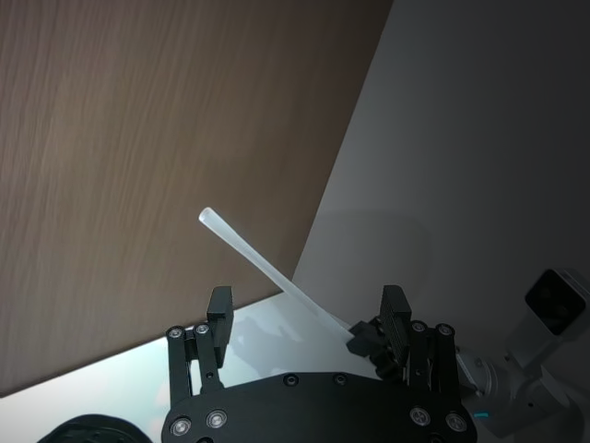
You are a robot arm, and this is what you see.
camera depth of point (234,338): 60 cm
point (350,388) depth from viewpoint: 11 cm
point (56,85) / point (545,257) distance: 68 cm
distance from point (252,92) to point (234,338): 38 cm
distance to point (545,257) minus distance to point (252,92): 10 cm
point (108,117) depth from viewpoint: 34 cm
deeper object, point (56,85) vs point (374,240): Point (374,240)
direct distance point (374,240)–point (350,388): 63 cm
